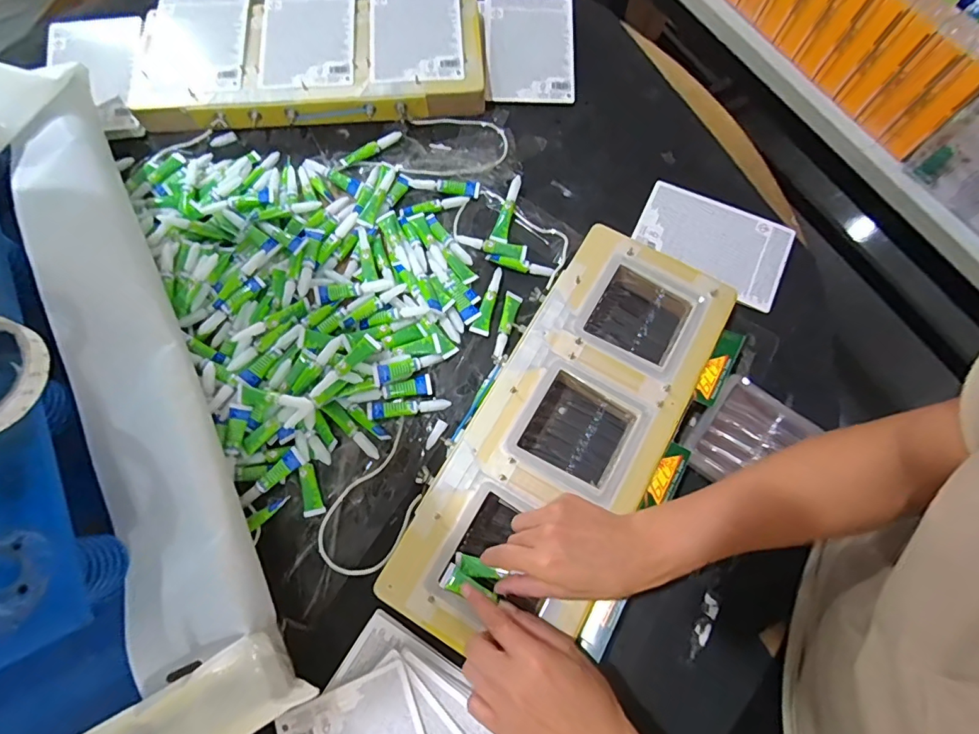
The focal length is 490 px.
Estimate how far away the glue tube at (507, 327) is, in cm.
52.2
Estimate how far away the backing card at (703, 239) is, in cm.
56.5
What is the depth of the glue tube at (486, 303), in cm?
53.4
